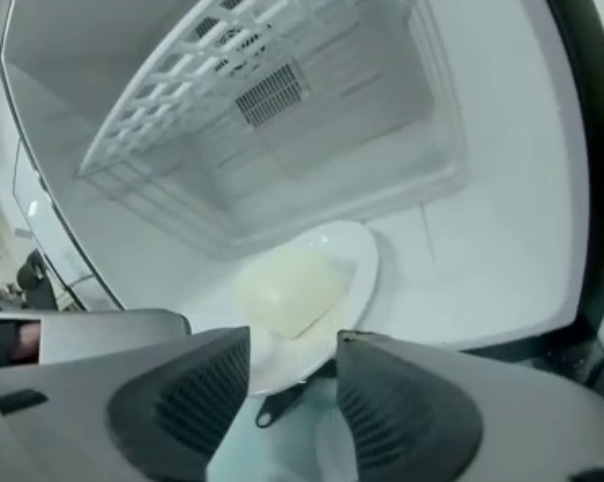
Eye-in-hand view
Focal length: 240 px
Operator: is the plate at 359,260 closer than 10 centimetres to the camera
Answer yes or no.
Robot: no
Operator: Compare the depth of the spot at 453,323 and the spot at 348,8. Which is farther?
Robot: spot at 348,8
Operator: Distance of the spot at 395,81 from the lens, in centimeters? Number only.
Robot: 21.3
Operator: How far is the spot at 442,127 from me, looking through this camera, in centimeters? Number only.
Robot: 21.8
